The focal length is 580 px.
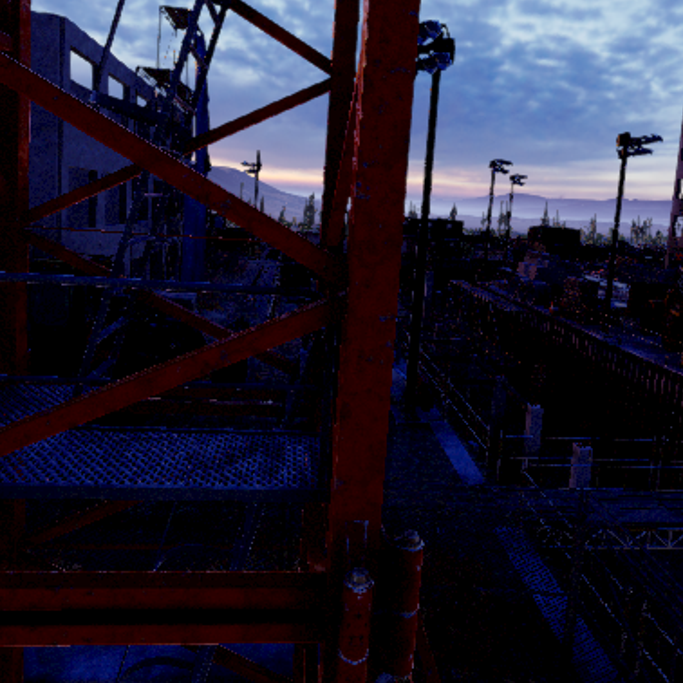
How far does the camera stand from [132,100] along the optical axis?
25642 millimetres

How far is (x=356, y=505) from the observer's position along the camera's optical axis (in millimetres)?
2217

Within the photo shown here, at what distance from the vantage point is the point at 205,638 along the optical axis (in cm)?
234

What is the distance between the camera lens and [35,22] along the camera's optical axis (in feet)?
57.2

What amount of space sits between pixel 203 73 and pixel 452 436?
47.6 feet

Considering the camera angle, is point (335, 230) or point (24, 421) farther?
point (335, 230)

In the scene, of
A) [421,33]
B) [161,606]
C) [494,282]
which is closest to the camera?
[161,606]

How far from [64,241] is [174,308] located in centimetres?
1760

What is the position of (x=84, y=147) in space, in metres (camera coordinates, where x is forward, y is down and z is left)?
(20.41, -7.13, 9.33)

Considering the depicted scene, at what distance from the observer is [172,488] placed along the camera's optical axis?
300cm

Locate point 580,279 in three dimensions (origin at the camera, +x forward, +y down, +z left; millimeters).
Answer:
(36621, -4191, -15426)

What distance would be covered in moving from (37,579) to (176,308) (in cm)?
235

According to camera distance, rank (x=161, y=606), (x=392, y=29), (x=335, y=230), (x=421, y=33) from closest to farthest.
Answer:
(x=392, y=29)
(x=161, y=606)
(x=335, y=230)
(x=421, y=33)

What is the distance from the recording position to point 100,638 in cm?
231

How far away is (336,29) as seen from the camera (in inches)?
154

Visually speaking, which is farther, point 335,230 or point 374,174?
point 335,230

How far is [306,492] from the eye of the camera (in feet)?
10.1

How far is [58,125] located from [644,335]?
31209mm

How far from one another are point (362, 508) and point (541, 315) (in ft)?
130

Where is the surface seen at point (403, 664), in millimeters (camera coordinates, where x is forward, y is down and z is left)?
(2432, 1224, -246)

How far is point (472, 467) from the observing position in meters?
15.1

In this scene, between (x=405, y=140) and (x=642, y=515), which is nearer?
(x=405, y=140)

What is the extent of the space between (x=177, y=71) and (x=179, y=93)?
1251 inches
